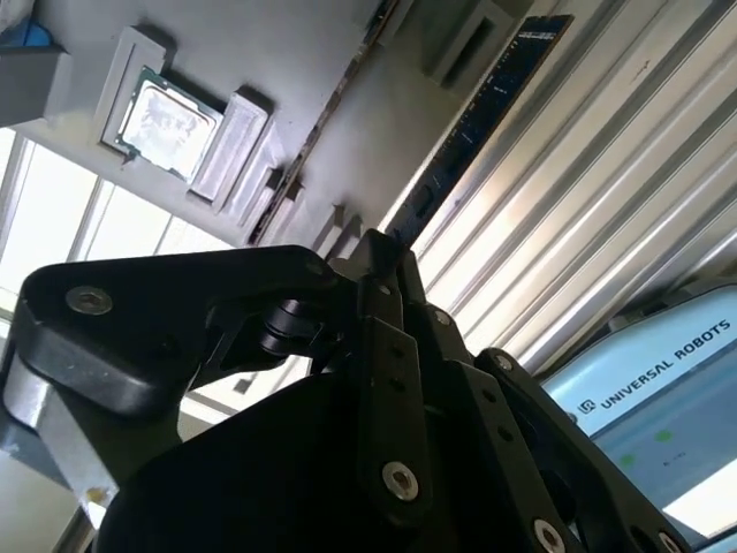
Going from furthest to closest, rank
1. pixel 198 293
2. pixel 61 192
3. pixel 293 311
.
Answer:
pixel 61 192 → pixel 293 311 → pixel 198 293

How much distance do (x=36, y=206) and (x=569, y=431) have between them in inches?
10.52

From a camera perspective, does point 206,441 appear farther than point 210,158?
No

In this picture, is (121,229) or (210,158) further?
(121,229)

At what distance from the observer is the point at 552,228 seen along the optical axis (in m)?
0.247

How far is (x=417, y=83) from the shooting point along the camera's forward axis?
7.99 inches

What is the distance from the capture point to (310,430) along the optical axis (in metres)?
0.075

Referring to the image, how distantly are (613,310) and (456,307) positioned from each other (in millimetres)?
96

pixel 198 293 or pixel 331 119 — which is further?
pixel 331 119

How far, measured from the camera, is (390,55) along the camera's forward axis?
19.8 cm

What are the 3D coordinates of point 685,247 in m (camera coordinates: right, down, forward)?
(0.179, -0.016, 0.254)

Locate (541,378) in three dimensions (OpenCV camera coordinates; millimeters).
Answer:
(114, 67, 297)

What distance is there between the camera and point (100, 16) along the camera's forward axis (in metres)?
0.188

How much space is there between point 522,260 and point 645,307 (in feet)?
0.271

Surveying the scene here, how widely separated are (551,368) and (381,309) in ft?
0.734

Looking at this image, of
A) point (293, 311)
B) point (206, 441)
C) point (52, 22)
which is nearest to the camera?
point (206, 441)

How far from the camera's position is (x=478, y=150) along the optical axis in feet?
0.437

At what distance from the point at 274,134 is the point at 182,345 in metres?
0.158

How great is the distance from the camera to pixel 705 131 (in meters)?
0.223

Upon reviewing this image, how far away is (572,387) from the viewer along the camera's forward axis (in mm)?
260

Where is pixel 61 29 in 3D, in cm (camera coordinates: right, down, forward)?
(-12.9, -10.4, 19.0)

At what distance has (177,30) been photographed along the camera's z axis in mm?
192
